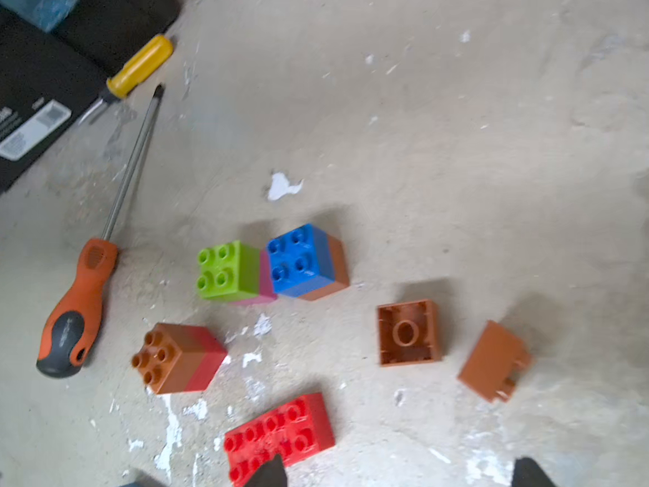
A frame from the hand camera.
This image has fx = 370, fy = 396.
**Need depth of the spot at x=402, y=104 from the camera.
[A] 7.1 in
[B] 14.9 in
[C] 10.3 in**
C

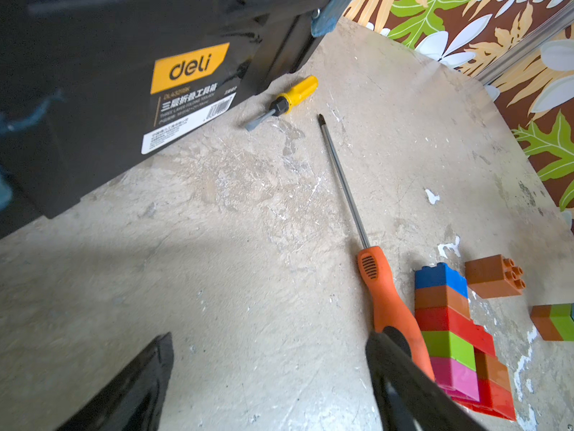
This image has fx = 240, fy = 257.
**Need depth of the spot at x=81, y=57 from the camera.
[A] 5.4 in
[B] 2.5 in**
B

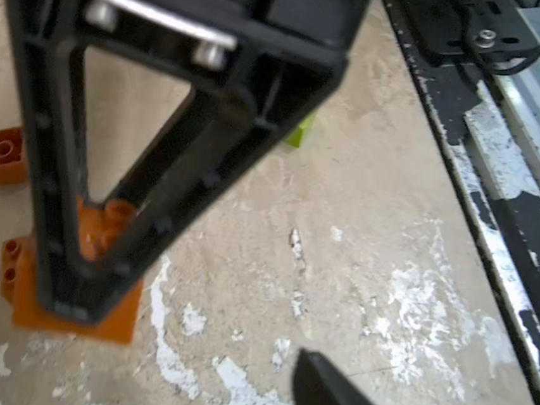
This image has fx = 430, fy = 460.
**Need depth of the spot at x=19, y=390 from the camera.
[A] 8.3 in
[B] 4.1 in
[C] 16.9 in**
A

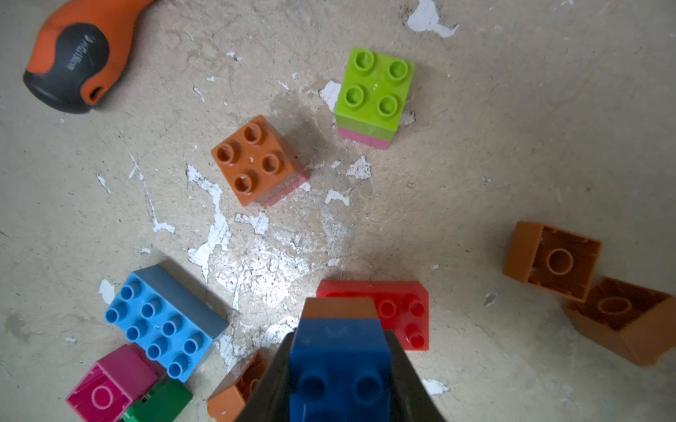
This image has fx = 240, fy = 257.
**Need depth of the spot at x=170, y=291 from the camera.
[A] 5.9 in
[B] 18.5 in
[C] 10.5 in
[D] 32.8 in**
A

